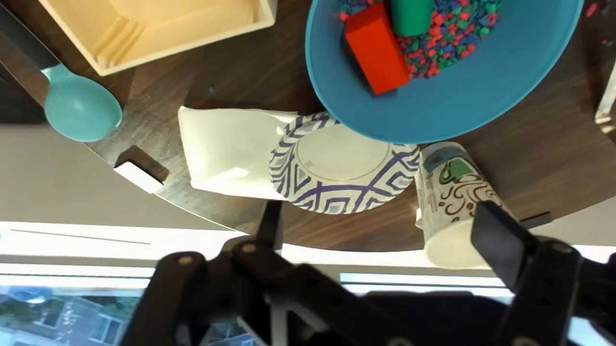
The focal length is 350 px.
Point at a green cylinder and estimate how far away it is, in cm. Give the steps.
Location: (412, 16)
Endpoints: (391, 18), (431, 18)
Apparent size = 431 − 391 = 40 px
True size ≈ 2.9 cm
Distance = focal length × true size ÷ apparent size = 350 × 2.9 ÷ 40 = 25.4 cm
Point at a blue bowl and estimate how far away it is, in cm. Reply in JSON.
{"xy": [461, 110], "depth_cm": 29.6}
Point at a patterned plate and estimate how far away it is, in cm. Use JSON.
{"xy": [344, 191], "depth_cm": 41.0}
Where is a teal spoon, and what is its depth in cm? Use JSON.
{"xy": [82, 106], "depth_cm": 32.1}
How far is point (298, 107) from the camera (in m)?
0.346
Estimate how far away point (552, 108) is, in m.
0.354
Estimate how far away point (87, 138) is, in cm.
33.8
